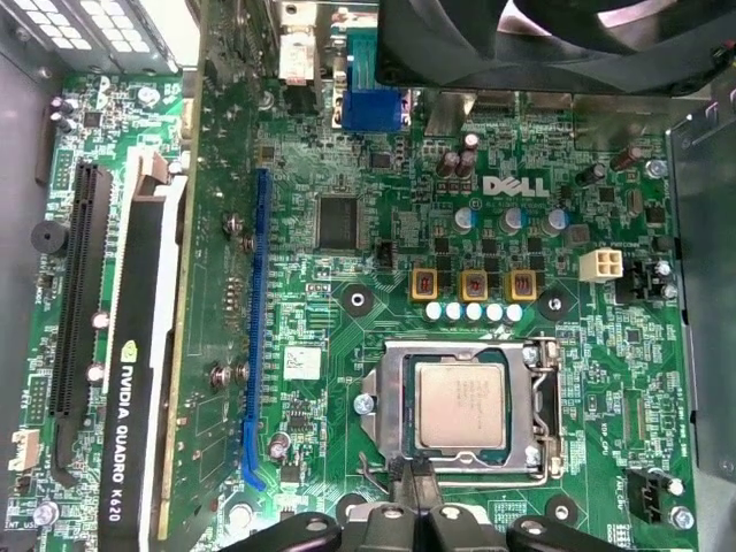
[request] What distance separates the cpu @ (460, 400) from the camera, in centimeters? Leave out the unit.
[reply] 16
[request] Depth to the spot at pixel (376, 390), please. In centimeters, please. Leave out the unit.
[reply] 16
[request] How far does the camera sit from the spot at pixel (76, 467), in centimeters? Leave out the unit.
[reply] 16
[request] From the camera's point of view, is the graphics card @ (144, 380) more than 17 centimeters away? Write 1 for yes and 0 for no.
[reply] 0
